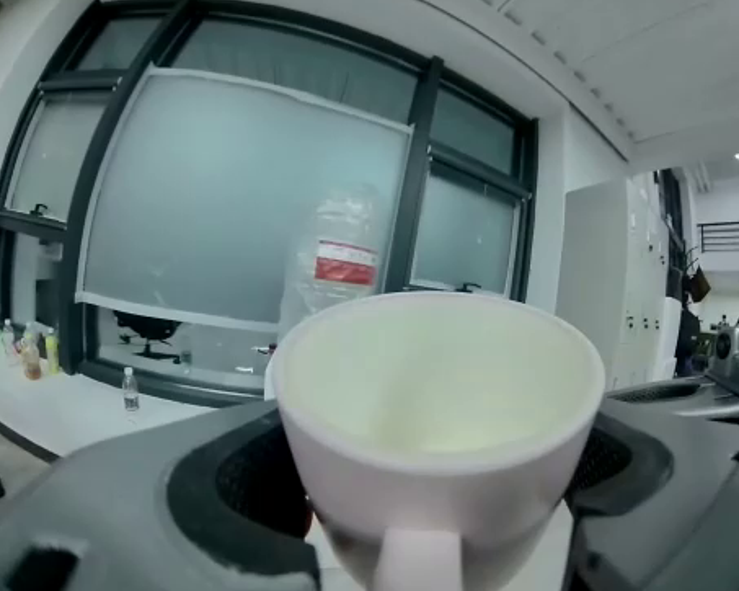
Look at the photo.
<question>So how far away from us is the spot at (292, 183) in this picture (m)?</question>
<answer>1.124 m</answer>
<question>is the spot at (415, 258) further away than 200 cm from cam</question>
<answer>no</answer>
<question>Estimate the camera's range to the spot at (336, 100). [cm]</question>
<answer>116.7 cm</answer>
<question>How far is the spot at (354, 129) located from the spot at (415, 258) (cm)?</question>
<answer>76.3 cm</answer>
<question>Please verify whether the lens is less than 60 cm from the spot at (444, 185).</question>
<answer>no</answer>
